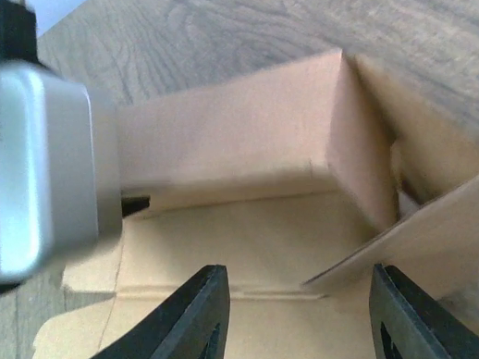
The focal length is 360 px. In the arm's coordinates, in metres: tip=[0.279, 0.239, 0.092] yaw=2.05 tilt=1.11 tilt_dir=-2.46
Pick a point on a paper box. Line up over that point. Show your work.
Paper box: pixel (277, 152)
Going straight down, the gripper lands at: (368, 338)
Offset right in the picture: about 0.004 m
Offset up in the picture: about 0.025 m
Picture right, in the arm's axes = (cos(yaw), sin(yaw)) = (cos(2.05), sin(2.05)) = (-0.461, 0.887)
Picture up, in the arm's axes = (-sin(yaw), cos(yaw)) = (-0.887, -0.461)
Move = offset right * picture right + offset up * picture up = 0.004 * (-0.461, 0.887) + 0.025 * (-0.887, -0.461) = (-0.024, -0.008) m
Target = tip + move = (0.279, 0.239) + (-0.024, -0.008) = (0.255, 0.231) m
Length of the move = sqrt((-0.024)^2 + (-0.008)^2) = 0.025 m
Already lined up (within 0.02 m)? 0.025 >= 0.02, so no
